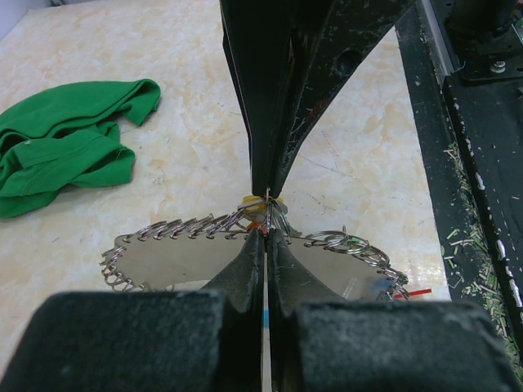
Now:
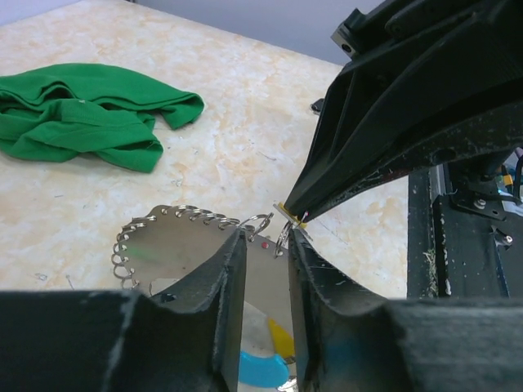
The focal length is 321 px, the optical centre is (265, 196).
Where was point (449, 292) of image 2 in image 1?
[482, 187]
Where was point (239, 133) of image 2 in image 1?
[206, 100]
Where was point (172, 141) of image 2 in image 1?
[141, 139]
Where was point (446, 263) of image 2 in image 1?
[472, 154]
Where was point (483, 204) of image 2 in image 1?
[502, 66]
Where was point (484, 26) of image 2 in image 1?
moved
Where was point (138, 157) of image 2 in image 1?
[110, 171]
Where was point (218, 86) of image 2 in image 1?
[170, 58]
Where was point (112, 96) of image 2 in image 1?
[64, 120]
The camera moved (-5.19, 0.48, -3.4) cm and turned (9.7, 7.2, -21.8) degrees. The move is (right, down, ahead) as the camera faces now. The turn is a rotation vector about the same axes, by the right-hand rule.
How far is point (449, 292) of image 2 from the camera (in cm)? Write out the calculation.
Same point in image 1: (482, 187)
Lens distortion: small
Without the rotation = (482, 187) rotated by (-9.7, -7.2, 21.8) degrees = (412, 310)
Parallax in x = 412 - 449 = -37 px
Pixels from centre = 412 - 265 = 147 px
Depth = (focal length * move right - pixels from centre * move ahead) / parallax = (321 * (-5.19) - 147 * (-3.4)) / (-37) = (-1665.99 - (-499.8)) / (-37) = -1166.19 / (-37) = 31.5 cm
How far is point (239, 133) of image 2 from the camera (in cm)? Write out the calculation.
Same point in image 1: (206, 100)
Lens distortion: small
Without the rotation = (206, 100) rotated by (-9.7, -7.2, 21.8) degrees = (197, 132)
Parallax in x = 197 - 239 = -42 px
Pixels from centre = 197 - 265 = -68 px
Depth = (focal length * move right - pixels from centre * move ahead) / parallax = (321 * (-5.19) - (-68) * (-3.4)) / (-42) = (-1665.99 - 231.2) / (-42) = -1897.19 / (-42) = 45.2 cm
